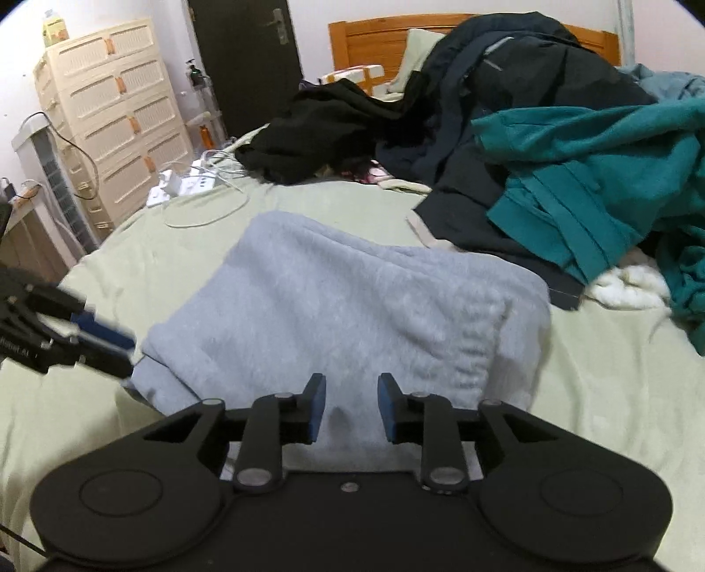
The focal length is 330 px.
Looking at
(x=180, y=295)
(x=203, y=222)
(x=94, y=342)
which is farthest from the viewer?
(x=203, y=222)

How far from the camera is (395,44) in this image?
126.7 centimetres

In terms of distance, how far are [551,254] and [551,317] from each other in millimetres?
73

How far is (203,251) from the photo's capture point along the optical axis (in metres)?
0.448

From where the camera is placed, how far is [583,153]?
0.285 metres

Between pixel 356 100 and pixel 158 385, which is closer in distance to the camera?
pixel 158 385

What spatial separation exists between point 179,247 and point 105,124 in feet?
4.245

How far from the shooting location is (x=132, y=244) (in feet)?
1.726

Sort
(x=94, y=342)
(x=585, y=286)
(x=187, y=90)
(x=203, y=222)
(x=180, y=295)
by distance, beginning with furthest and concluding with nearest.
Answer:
1. (x=187, y=90)
2. (x=203, y=222)
3. (x=180, y=295)
4. (x=585, y=286)
5. (x=94, y=342)

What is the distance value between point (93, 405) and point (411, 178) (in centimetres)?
56.3

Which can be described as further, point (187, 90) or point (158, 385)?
point (187, 90)

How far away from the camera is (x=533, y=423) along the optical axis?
74 millimetres

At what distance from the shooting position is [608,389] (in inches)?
8.38

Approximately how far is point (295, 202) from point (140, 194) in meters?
1.368

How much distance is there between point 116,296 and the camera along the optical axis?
0.415 m

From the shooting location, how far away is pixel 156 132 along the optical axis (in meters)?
1.323

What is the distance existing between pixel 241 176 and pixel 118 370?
0.571m

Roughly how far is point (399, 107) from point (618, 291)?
1.601 ft

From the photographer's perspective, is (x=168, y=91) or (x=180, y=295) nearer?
(x=180, y=295)

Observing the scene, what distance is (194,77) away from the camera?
140.2 cm

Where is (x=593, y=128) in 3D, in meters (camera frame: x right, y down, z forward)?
(0.278, -0.202, 0.266)

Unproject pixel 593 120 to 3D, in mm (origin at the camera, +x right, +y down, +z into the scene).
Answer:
(276, -210, 260)

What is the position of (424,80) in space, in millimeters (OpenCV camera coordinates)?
(138, -439, 531)
